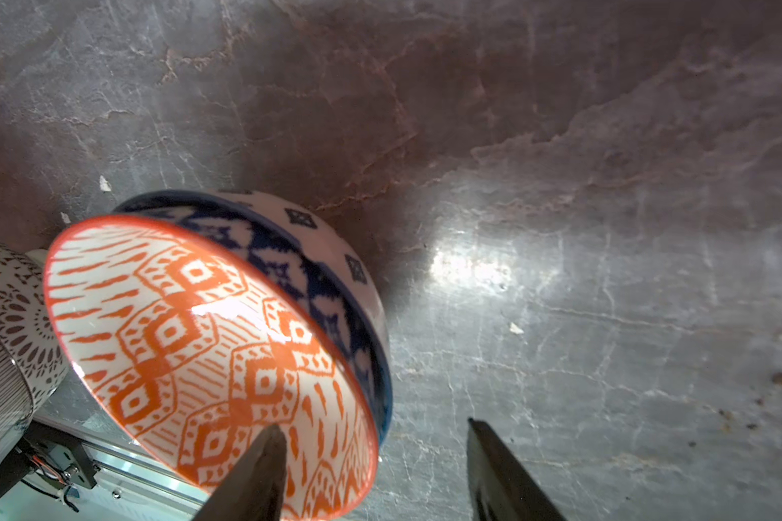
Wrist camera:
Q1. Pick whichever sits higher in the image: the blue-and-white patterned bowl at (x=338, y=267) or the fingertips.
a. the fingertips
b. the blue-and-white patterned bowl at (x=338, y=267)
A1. b

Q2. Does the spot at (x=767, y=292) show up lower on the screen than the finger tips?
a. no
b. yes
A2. a

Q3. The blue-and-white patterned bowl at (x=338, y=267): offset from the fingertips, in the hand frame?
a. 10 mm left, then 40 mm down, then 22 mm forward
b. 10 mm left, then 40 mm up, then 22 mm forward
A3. b

